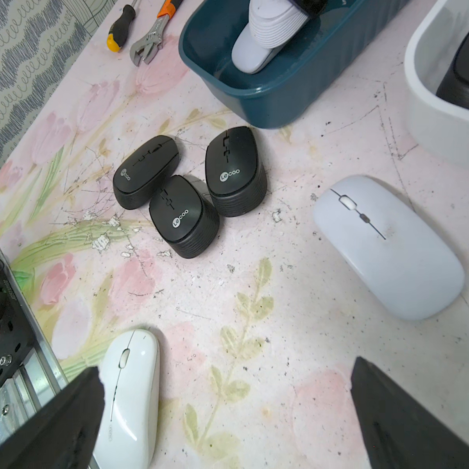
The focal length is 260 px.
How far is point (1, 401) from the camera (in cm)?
31.5
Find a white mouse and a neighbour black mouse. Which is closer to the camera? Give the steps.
White mouse: pixel (407, 266), depth: about 17.7 cm
Neighbour black mouse: pixel (235, 171), depth: about 24.9 cm
Depths: 17.7 < 24.9
Closer: white mouse
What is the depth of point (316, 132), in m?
0.26
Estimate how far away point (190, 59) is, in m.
0.27
